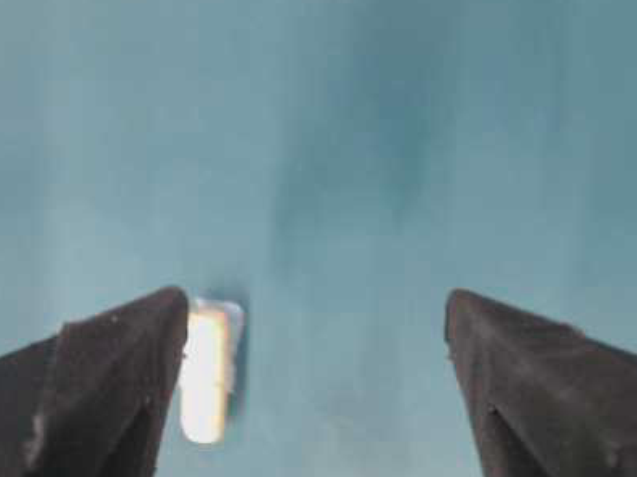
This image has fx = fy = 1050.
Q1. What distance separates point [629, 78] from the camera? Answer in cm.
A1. 17.3

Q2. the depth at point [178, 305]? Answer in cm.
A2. 14.5

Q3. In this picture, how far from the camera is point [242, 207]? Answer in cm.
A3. 17.4

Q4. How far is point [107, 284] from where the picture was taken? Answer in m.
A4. 0.176

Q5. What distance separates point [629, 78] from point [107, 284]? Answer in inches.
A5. 3.7

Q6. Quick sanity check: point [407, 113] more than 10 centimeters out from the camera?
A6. yep

